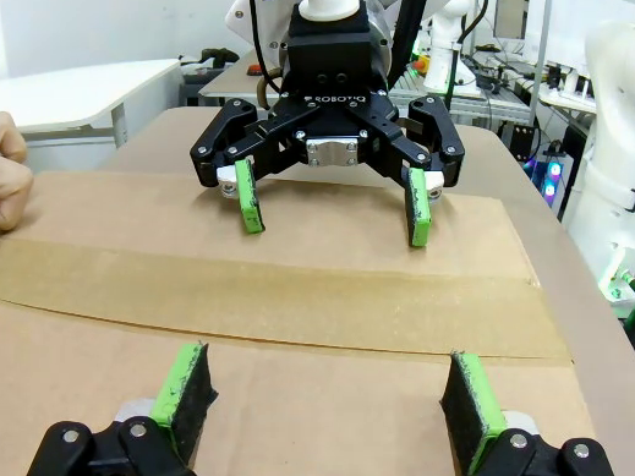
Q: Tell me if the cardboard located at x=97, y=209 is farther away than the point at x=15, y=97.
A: No.
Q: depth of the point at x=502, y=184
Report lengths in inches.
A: 21.7 in, roughly.
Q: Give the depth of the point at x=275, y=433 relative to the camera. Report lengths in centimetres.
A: Roughly 13.0 cm from the viewpoint.
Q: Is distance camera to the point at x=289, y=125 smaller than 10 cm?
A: No.
